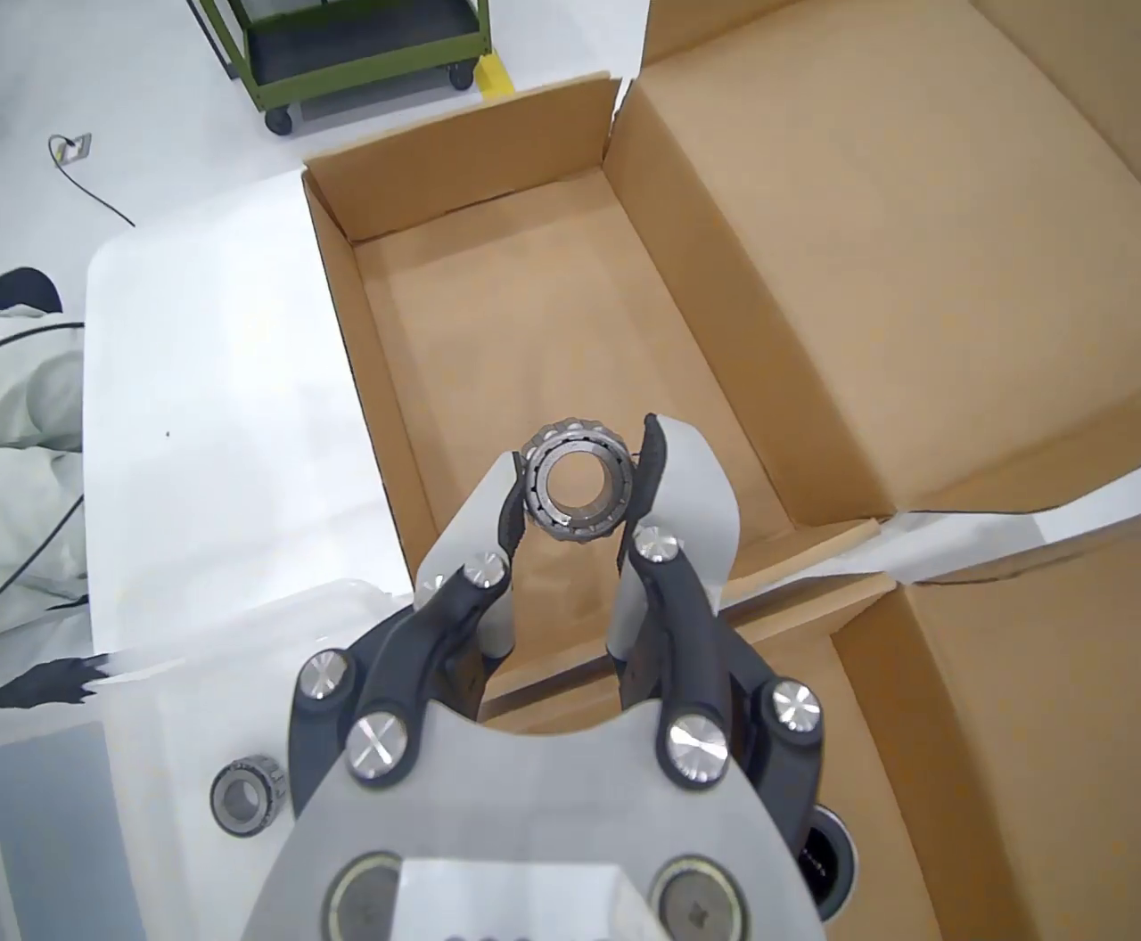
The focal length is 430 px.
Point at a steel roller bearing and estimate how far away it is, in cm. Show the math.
Pixel: (572, 436)
Opposite edges: (577, 419), (577, 541)
Apparent size = 541 - 419 = 122 px
Actual size ≈ 3.5 cm
Distance from the camera = focal length * actual size / apparent size = 430 * 3.5 / 122 = 12.3 cm
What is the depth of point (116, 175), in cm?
113.4
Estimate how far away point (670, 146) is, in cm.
25.0
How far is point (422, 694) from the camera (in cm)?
6.5
